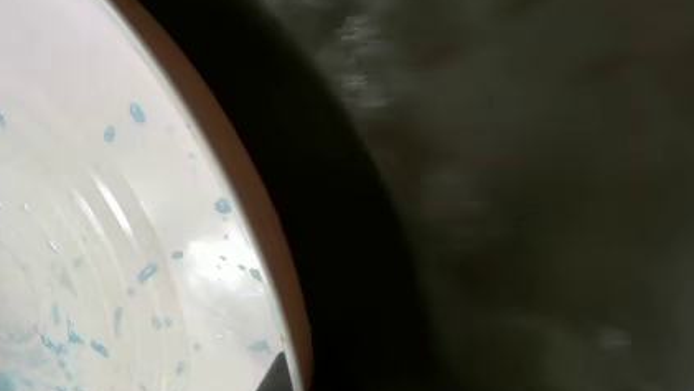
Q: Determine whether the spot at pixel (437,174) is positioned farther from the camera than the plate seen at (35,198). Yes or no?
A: no
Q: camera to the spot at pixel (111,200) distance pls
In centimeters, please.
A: Maybe 9.6 cm.
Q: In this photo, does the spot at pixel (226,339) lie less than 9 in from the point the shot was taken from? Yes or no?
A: yes
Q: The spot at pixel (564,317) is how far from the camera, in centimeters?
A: It's roughly 8.1 cm from the lens.
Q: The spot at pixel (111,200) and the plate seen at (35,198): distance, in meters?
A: Around 0.021 m, point to point.
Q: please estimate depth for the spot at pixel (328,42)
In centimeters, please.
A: Around 8.0 cm.
